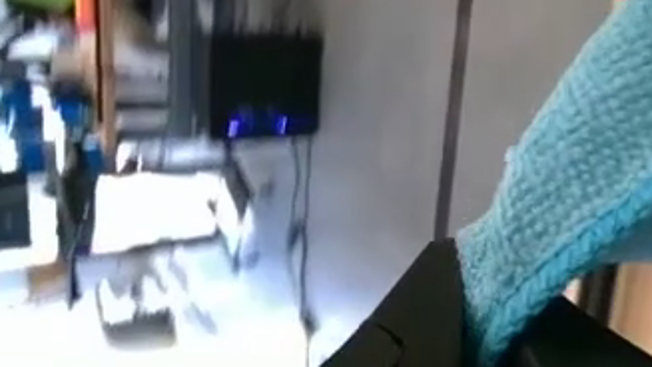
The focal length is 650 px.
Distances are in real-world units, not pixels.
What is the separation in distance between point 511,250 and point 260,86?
2908 mm

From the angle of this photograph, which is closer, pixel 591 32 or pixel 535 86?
pixel 591 32

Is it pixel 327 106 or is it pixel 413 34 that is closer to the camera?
pixel 413 34

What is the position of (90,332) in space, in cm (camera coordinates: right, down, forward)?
(-123.1, 78.5, 364.2)

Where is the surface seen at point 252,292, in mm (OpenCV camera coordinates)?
(-406, 617, 3802)

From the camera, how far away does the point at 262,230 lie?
147.45 inches

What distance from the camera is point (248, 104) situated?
9.656ft

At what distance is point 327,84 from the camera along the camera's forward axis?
9.612ft

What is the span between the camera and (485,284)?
0.269ft

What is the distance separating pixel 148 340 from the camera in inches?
146.14

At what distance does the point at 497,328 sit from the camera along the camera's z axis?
2.98 inches

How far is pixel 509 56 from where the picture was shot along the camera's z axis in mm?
1843

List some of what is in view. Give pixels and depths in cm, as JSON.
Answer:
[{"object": "teal towel", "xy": [497, 258], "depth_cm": 8.0}]

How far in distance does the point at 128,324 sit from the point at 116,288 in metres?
0.209

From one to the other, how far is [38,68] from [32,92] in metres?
0.118

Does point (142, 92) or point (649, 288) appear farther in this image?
point (142, 92)

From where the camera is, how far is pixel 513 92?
1838 mm

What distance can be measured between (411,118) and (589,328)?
2.297 m
